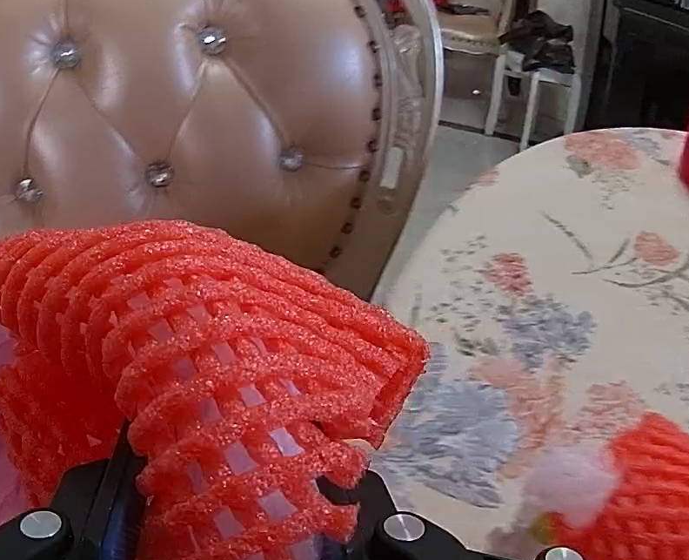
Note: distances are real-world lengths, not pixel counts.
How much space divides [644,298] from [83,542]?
41.4 centimetres

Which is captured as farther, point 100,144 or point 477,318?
point 100,144

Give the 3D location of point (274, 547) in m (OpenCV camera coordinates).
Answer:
(-0.009, 0.040, 0.073)

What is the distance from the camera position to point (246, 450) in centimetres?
8.2

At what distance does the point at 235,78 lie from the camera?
421 millimetres

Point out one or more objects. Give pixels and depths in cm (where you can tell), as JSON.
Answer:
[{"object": "orange foam net", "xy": [207, 408]}, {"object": "tabletop", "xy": [651, 286], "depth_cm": 38.7}]

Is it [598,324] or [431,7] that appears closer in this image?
[598,324]

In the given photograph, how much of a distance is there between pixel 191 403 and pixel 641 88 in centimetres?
240.9

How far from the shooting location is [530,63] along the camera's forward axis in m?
2.077

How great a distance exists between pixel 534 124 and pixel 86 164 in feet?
7.875

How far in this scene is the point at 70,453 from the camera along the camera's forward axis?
111mm

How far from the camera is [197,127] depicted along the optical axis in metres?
0.424

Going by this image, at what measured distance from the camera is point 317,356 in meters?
0.105

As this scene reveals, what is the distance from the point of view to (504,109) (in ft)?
8.158

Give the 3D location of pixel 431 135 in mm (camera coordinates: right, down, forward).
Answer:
(87, -137, 502)

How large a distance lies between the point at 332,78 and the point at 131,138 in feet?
0.598

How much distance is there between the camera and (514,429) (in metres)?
0.276

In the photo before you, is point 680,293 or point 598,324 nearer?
point 598,324
